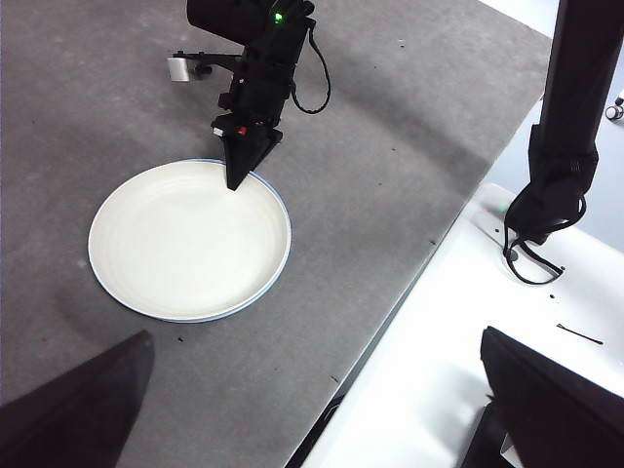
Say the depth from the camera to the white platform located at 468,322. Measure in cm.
51.0 cm.
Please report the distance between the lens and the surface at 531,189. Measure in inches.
The surface at 531,189 sits about 21.1 in away.
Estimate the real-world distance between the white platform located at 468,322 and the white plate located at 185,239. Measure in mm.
336 mm or so.
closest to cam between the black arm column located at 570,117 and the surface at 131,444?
It looks like the surface at 131,444 is nearer.
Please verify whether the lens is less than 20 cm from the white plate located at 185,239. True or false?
false
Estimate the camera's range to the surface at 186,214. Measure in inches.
It's about 20.4 in away.
